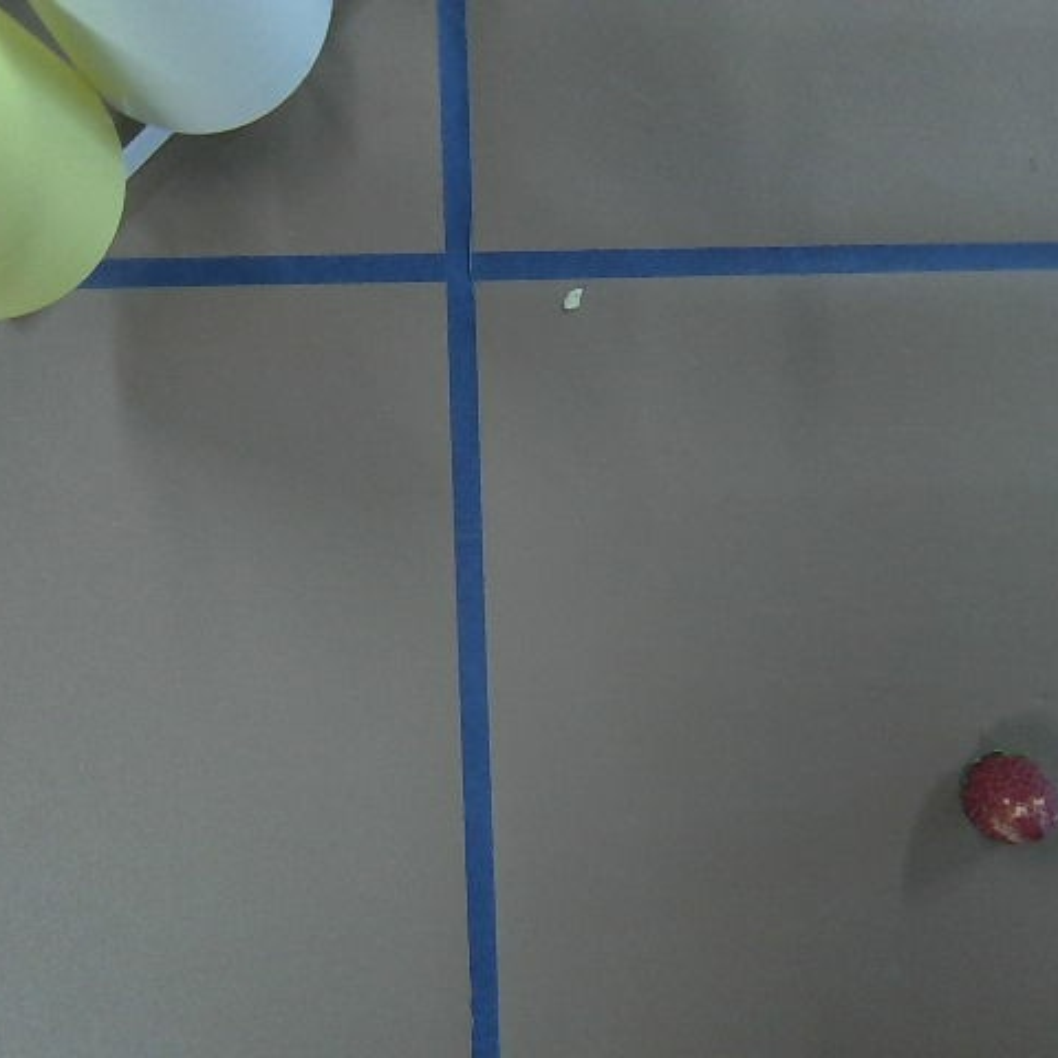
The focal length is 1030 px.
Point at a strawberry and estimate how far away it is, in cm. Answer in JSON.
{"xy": [1012, 805], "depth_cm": 34.3}
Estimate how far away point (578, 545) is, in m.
0.36
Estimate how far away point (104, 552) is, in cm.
35.0
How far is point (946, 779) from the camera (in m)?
0.37
